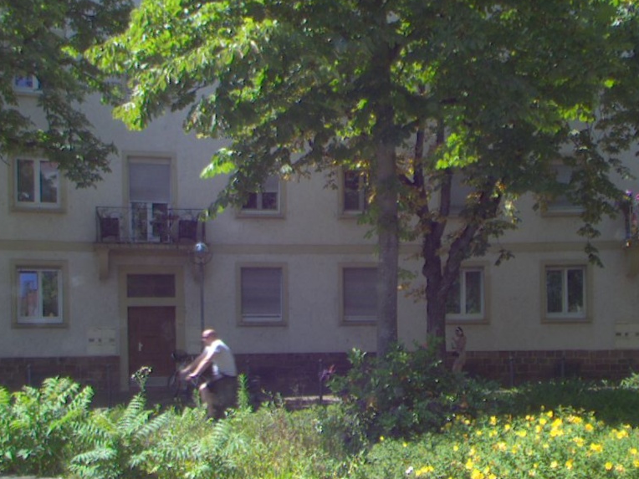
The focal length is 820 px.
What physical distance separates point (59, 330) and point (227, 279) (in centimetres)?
488

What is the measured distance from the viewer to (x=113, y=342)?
22.9 metres

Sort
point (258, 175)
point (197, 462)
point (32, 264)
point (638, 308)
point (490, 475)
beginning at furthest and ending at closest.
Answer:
point (638, 308)
point (32, 264)
point (258, 175)
point (197, 462)
point (490, 475)

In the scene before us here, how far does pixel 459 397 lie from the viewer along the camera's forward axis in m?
8.04

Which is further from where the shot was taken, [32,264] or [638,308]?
[638,308]

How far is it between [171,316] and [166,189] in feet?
11.5

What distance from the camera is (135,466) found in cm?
736

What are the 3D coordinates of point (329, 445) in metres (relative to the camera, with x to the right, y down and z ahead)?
(0.11, 1.96, 7.97)

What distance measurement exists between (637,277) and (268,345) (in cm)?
1093

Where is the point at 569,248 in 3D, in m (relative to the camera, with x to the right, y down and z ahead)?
(7.33, 0.30, 24.36)

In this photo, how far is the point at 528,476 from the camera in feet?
17.4

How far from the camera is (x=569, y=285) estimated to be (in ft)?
81.7

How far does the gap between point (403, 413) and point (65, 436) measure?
3622 millimetres

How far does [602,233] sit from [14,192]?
54.7ft

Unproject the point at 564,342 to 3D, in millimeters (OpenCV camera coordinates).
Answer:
(7200, 2916, 24050)

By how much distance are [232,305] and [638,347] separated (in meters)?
11.9

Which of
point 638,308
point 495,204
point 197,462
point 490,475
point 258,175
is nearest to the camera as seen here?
point 490,475

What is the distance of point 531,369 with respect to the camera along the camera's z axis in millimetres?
24052

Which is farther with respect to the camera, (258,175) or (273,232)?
(273,232)

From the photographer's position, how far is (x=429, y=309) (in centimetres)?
2102

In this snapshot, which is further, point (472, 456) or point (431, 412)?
point (431, 412)

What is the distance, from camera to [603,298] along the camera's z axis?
24.1 m

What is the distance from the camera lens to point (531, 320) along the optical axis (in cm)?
2422
